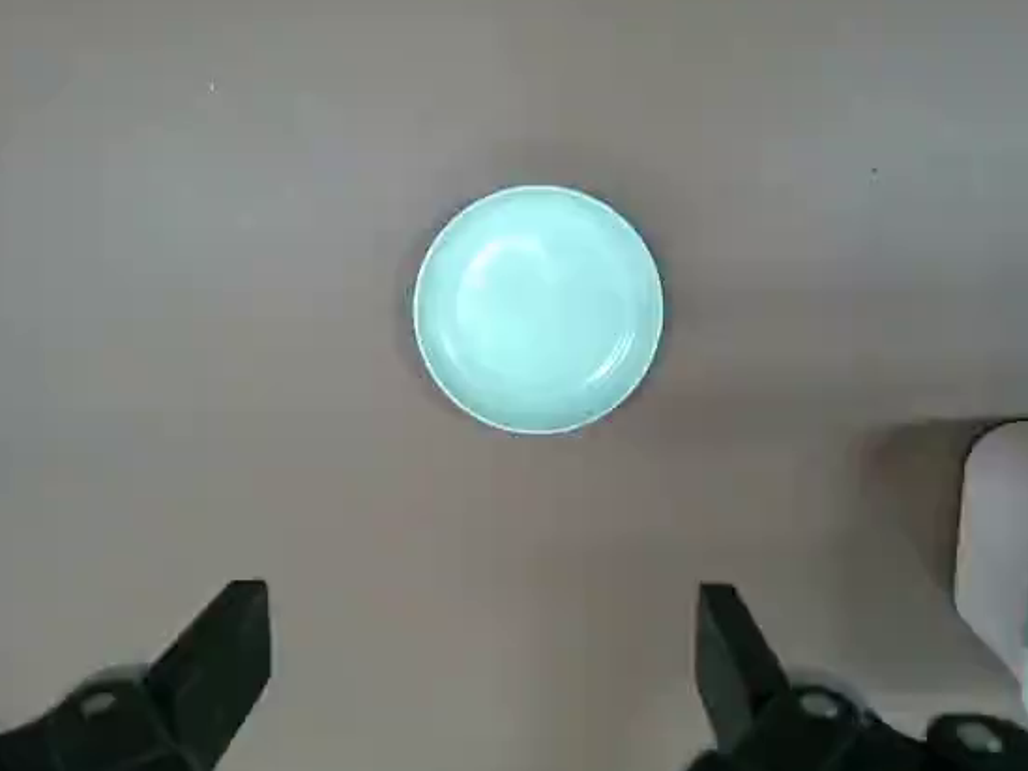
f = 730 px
Operator: What's the actual width across the small round pale green plate? Write numbers in words.
Robot: twenty centimetres
Operator: what depth is the small round pale green plate at
Write numbers in words.
Robot: fifty-nine centimetres
